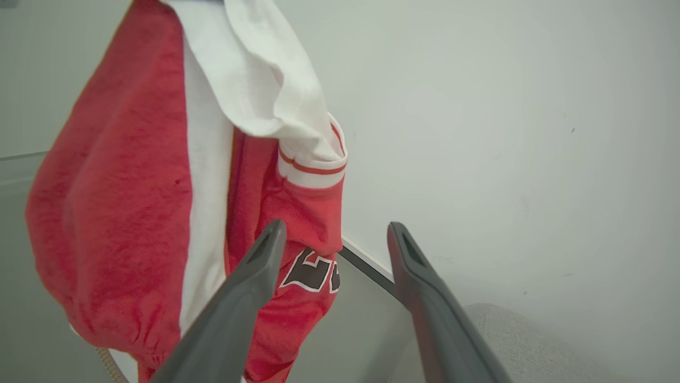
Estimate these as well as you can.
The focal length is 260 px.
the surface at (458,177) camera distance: 0.592 meters
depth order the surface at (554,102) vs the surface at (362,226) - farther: the surface at (362,226)
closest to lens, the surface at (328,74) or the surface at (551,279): the surface at (551,279)
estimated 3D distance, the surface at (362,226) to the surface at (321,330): 0.313 meters
